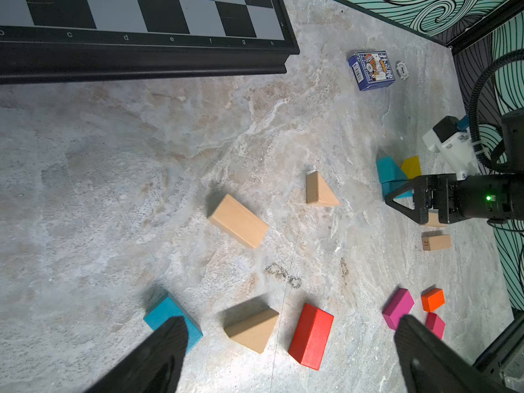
From the image, the width of the red block at 311,333 is estimated at 3.9cm.
The 3D distance between the red block at 311,333 and the pink cube at 399,307 comes to 17.6cm.
